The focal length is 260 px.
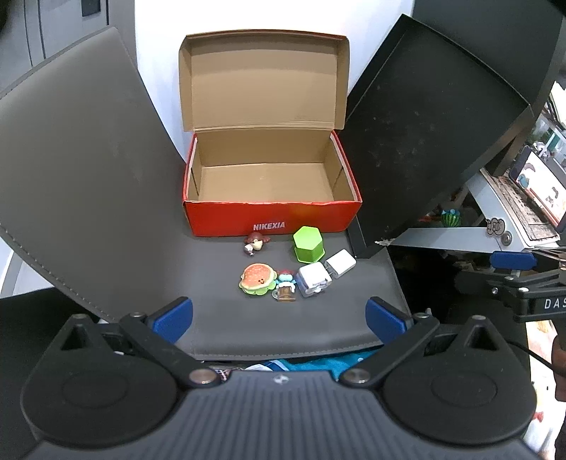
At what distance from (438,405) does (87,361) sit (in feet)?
0.301

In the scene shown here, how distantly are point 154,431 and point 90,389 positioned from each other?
22 millimetres

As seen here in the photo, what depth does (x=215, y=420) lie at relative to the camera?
43 millimetres

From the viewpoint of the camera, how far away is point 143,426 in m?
0.036

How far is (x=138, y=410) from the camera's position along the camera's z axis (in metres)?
0.040

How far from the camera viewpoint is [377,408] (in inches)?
1.78

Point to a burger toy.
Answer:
[257,279]

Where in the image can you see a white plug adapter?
(340, 263)

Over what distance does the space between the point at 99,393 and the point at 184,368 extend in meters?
0.025

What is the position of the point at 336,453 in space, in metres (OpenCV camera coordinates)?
(0.011, 0.041, 0.035)

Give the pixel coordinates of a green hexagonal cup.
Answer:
(309, 244)

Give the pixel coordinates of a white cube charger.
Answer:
[313, 280]

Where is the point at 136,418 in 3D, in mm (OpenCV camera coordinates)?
(-31, 39, 38)

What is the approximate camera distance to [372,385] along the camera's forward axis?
55mm

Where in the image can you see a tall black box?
(425, 142)

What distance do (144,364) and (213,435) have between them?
31mm

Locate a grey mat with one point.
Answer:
(88,177)

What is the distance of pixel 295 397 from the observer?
0.051 metres

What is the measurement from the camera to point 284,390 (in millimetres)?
53

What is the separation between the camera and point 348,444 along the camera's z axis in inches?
1.43
